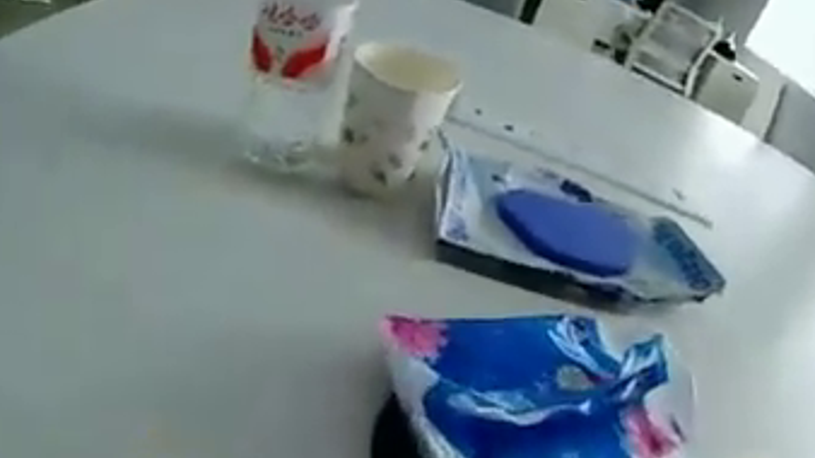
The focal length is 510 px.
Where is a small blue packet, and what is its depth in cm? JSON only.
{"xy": [548, 423], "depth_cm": 18.9}
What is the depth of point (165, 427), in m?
0.156
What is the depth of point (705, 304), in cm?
36.4
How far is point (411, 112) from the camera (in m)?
0.268
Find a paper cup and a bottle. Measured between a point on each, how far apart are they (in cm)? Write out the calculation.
Paper cup: pixel (403, 90), depth ≈ 25.7 cm
Bottle: pixel (307, 8), depth ≈ 23.3 cm
Offset in the image plane ≈ 6.5 cm
Depth offset = 25.7 - 23.3 = 2.4 cm
Distance = √(offset in the image plane² + depth offset²) = √(6.5² + 2.4²) = 6.9 cm
